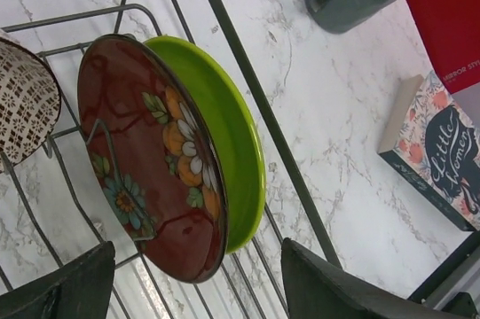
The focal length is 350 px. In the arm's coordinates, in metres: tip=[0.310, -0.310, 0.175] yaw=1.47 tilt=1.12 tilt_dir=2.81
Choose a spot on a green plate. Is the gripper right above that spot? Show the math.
Green plate: at (220, 103)
Where the gripper would land: (125, 261)
Offset right in the image ≈ 0.021 m
Offset up in the image ≈ 0.081 m
Image right, in the arm's axes = (cos(yaw), sin(yaw)) = (cos(1.47), sin(1.47)) = (0.101, 0.995)
Image up, in the arm's axes = (-sin(yaw), cos(yaw)) = (-0.995, 0.101)
Move = offset right × image right + offset up × image up = 0.021 × (0.101, 0.995) + 0.081 × (-0.995, 0.101) = (-0.078, 0.029) m
Target = tip + move = (0.310, -0.310) + (-0.078, 0.029) = (0.232, -0.281) m
Distance to move = √((-0.078)² + 0.029²) = 0.083 m
Lined up (within 0.02 m)? 0.083 ≥ 0.02, so no
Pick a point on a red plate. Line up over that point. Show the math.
Red plate: at (167, 198)
Where the gripper would land: (125, 261)
Offset right in the image ≈ 0.010 m
Offset up in the image ≈ 0.038 m
Image right, in the arm's axes = (cos(yaw), sin(yaw)) = (cos(1.47), sin(1.47)) = (0.101, 0.995)
Image up, in the arm's axes = (-sin(yaw), cos(yaw)) = (-0.995, 0.101)
Move = offset right × image right + offset up × image up = 0.010 × (0.101, 0.995) + 0.038 × (-0.995, 0.101) = (-0.037, 0.014) m
Target = tip + move = (0.310, -0.310) + (-0.037, 0.014) = (0.273, -0.296) m
Distance to move = √((-0.037)² + 0.014²) = 0.040 m
Lined up before moving (within 0.02 m)? 0.040 ≥ 0.02, so no
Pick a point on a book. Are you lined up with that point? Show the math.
Book: at (429, 143)
Where the gripper would land: (125, 261)
Offset right in the image ≈ 0.388 m
Offset up in the image ≈ 0.156 m
Image right, in the arm's axes = (cos(yaw), sin(yaw)) = (cos(1.47), sin(1.47)) = (0.101, 0.995)
Image up, in the arm's axes = (-sin(yaw), cos(yaw)) = (-0.995, 0.101)
Move = offset right × image right + offset up × image up = 0.388 × (0.101, 0.995) + 0.156 × (-0.995, 0.101) = (-0.116, 0.402) m
Target = tip + move = (0.310, -0.310) + (-0.116, 0.402) = (0.194, 0.092) m
Distance to move = √((-0.116)² + 0.402²) = 0.418 m
Lined up (within 0.02 m)? 0.418 ≥ 0.02, so no
